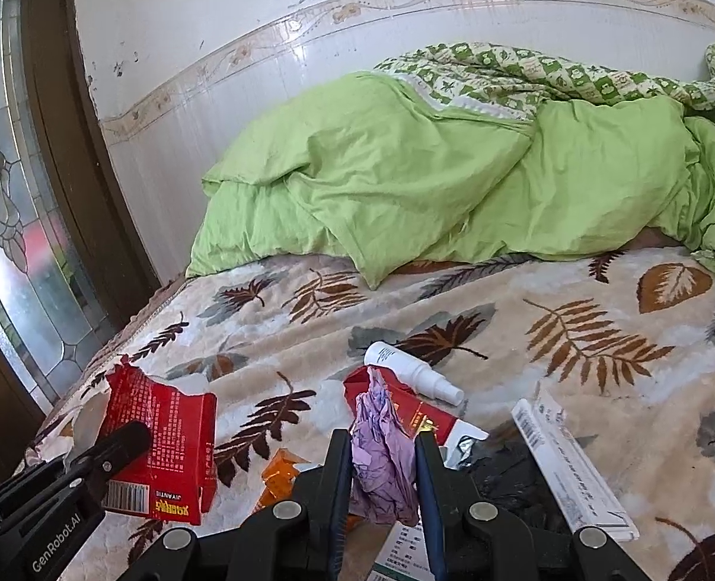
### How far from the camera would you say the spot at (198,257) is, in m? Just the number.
0.737

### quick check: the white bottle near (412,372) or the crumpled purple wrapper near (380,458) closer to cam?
crumpled purple wrapper

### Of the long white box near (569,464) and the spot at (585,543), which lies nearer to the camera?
spot at (585,543)

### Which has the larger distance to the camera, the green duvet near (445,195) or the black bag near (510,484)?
green duvet

